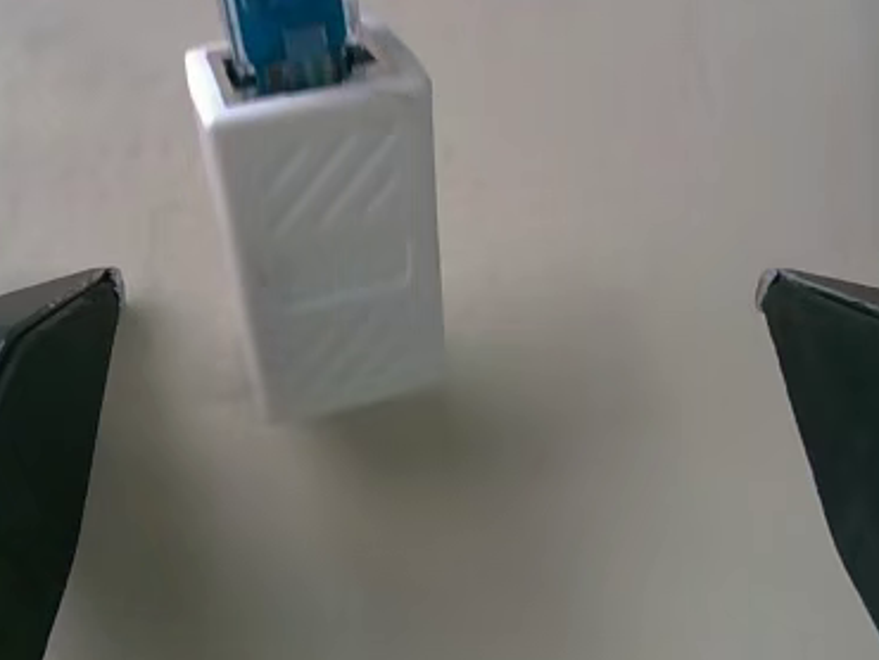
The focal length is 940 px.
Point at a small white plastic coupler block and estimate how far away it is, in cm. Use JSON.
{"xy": [324, 176], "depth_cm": 8.7}
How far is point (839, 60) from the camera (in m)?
0.150
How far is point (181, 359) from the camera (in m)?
0.104
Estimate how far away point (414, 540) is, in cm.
10.3
